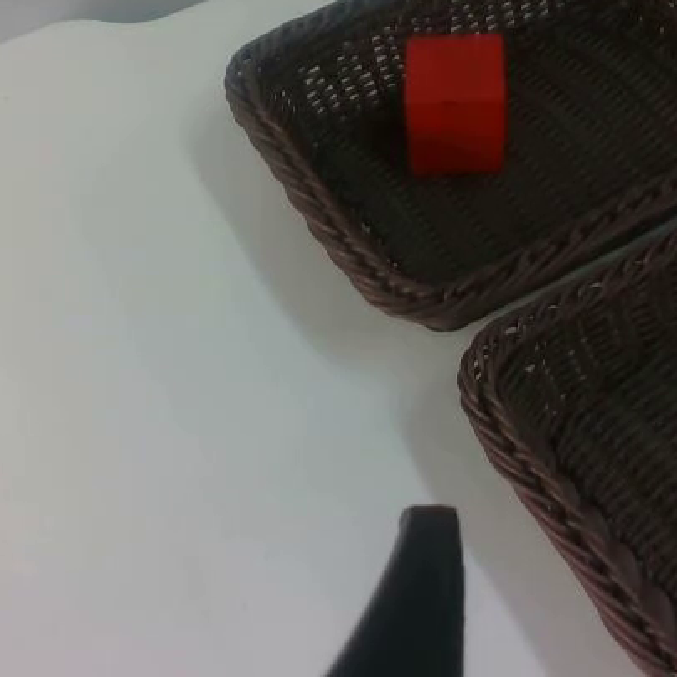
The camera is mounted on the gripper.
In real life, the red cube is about 7 cm long.
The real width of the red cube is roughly 5 cm.
